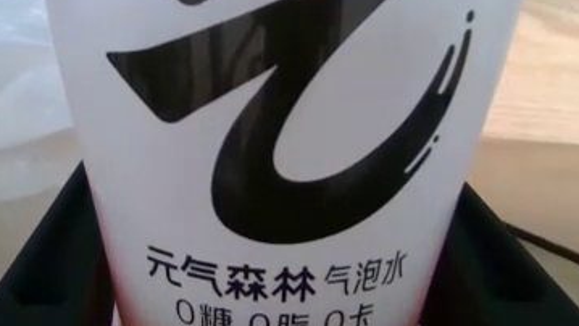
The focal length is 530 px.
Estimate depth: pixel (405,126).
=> Approx. 6.6 centimeters.
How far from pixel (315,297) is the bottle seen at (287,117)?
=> Approx. 2.7 centimeters.
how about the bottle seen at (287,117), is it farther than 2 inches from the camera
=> Yes.
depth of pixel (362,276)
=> Approx. 7.5 centimeters.
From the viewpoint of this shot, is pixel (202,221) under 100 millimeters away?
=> Yes.
